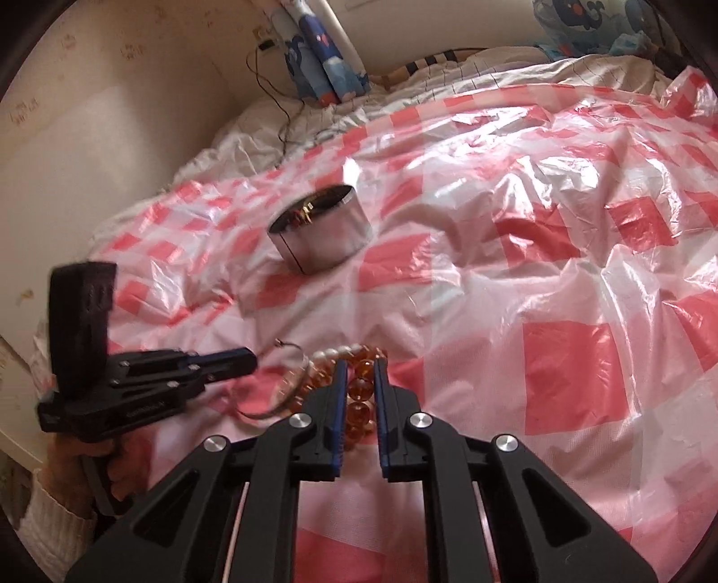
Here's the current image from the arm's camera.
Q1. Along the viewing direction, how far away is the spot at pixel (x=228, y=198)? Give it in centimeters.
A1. Maybe 58.2 cm.

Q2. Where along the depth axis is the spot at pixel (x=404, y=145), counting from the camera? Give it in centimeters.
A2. Its depth is about 37.3 cm.

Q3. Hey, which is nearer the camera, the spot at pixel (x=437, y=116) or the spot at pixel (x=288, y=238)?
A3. The nearer one is the spot at pixel (x=288, y=238).

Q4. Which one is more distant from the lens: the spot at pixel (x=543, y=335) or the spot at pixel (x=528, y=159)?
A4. The spot at pixel (x=528, y=159) is deeper.

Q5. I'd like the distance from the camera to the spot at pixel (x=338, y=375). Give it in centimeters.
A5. I'd estimate 11.2 cm.

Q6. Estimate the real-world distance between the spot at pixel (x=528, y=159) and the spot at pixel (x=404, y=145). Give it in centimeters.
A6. About 21.7 cm, straight-line.

